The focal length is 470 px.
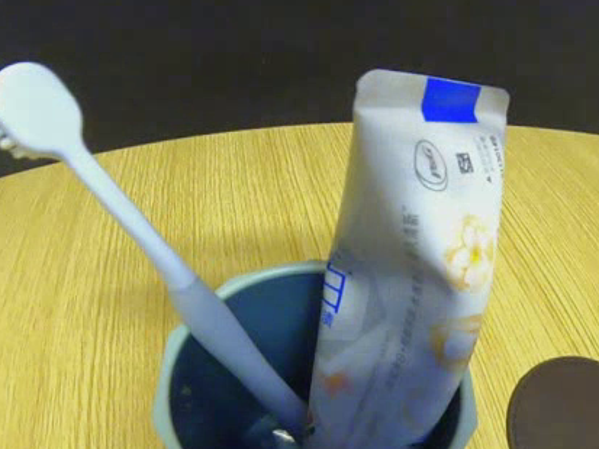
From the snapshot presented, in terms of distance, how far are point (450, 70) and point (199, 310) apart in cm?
34.9

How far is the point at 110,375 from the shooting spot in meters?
0.270

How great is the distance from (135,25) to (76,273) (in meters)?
0.225

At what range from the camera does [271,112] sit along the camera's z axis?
398 millimetres

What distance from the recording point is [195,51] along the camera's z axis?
33.2 cm

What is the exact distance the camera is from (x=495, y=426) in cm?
23.3

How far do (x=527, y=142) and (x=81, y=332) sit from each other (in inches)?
19.70

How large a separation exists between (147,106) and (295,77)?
0.399 ft

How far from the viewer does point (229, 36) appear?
0.327 m

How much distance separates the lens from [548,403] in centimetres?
24.4

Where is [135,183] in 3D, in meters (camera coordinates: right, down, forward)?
(-0.151, -0.051, 0.419)

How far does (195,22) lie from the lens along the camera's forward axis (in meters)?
0.310

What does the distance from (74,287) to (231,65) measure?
0.230 m

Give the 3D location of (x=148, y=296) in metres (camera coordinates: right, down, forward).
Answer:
(-0.111, 0.055, 0.324)

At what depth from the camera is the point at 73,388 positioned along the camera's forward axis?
26.2cm

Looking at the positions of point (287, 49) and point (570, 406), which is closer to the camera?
point (570, 406)

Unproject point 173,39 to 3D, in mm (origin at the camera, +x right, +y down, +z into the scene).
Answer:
(-91, -165, 319)

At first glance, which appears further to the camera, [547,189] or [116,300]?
[547,189]

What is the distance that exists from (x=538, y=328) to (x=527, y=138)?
0.300 metres

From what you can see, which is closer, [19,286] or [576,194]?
[19,286]

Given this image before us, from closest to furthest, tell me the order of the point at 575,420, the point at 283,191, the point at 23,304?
the point at 575,420 < the point at 23,304 < the point at 283,191

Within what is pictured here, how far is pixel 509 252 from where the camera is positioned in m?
0.359

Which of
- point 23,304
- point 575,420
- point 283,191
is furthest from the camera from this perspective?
point 283,191
